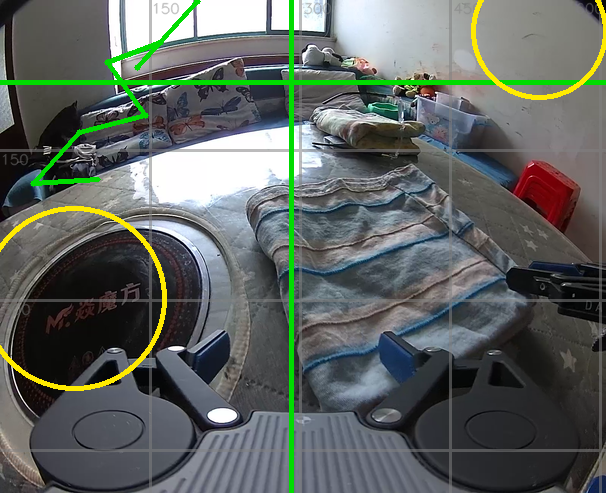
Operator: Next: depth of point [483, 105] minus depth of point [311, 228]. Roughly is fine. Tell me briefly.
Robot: 109 cm.
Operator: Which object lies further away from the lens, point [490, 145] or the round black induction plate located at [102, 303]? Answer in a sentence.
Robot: Point [490, 145] lies farther out.
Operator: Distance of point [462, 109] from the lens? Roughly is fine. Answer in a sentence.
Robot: It's 131 cm away.
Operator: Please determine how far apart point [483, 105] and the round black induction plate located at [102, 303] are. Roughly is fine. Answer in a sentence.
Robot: It's about 204 cm.
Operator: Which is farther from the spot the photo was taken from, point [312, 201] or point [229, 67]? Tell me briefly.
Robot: Point [229, 67].
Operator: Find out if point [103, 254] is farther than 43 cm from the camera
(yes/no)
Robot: no
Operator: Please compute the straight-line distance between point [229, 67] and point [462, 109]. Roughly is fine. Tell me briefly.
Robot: 149 cm
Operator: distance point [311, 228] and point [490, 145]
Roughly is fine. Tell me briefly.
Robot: Somewhere around 182 cm.
